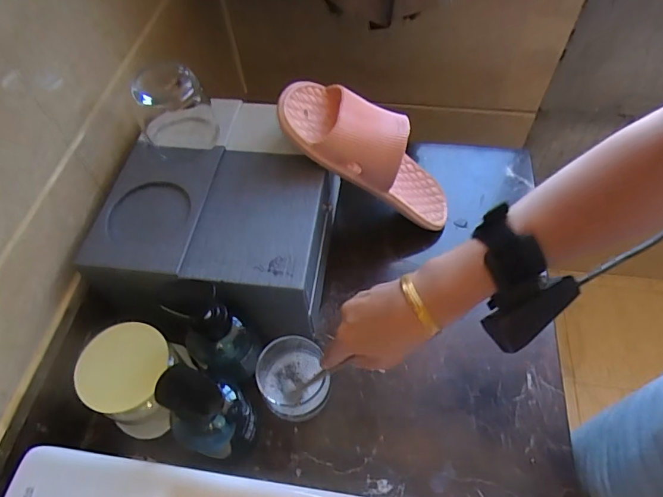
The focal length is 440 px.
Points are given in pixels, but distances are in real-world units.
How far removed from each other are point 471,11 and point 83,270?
682 mm

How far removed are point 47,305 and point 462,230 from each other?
0.487 meters

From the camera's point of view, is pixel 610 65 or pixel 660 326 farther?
pixel 660 326

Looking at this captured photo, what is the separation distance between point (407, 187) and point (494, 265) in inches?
11.55

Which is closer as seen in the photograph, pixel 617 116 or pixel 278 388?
pixel 278 388

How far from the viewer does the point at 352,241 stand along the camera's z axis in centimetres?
60.8

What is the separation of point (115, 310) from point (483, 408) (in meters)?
0.410

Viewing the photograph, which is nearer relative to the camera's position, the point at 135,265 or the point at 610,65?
the point at 135,265

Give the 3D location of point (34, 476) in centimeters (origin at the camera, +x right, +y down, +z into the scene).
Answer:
(-22.0, 16.9, 32.9)

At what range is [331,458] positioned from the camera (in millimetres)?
450

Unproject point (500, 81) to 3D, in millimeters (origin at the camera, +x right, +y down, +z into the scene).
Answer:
(321, -319, 846)

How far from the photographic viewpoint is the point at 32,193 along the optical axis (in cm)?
39.7

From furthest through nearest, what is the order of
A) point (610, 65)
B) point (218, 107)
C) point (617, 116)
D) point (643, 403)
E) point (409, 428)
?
point (617, 116) → point (610, 65) → point (218, 107) → point (409, 428) → point (643, 403)

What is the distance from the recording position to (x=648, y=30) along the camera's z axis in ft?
2.353

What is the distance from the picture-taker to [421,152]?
678mm

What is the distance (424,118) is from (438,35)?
19.5cm

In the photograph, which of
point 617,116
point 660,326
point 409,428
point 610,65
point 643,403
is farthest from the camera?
point 660,326

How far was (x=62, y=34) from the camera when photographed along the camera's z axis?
16.53 inches

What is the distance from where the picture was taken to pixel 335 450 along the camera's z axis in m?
0.455

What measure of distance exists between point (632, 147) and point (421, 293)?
16.7 cm

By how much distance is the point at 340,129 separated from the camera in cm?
46.2

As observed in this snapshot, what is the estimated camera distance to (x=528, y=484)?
1.409 ft

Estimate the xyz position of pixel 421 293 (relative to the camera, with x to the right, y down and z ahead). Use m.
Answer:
(0.065, 0.033, 0.319)
